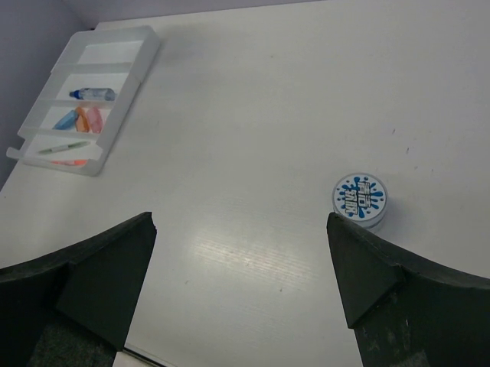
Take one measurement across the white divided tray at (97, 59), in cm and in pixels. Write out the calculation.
Actual span ≈ 38.0 cm
Opposite edges: (50, 168), (119, 29)
Span in the image = √((119 − 50)² + (168 − 29)²) = 155 px
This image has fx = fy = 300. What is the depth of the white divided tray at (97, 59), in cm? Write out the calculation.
Distance from the camera = focal length × actual span ÷ span in the image = 300 × 38.0 ÷ 155 = 73.5 cm
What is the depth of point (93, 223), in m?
0.561
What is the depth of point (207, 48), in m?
0.654
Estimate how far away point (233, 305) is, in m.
0.419
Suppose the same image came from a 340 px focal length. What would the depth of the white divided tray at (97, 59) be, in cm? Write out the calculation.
Distance from the camera = focal length × actual span ÷ span in the image = 340 × 38.0 ÷ 155 = 83.4 cm
